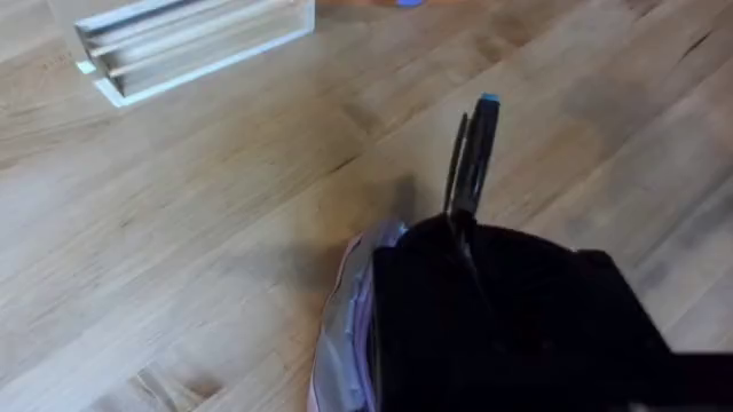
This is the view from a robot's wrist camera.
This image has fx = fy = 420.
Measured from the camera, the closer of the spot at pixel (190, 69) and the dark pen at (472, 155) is the dark pen at (472, 155).
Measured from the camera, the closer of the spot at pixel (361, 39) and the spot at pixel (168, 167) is the spot at pixel (168, 167).
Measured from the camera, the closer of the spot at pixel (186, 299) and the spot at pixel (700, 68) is the spot at pixel (186, 299).
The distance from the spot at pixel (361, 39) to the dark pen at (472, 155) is 256mm.
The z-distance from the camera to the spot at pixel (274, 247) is 335mm.
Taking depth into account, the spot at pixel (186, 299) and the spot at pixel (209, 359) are 48mm apart.
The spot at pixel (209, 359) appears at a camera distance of 308mm.
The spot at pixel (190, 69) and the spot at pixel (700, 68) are 510mm apart.
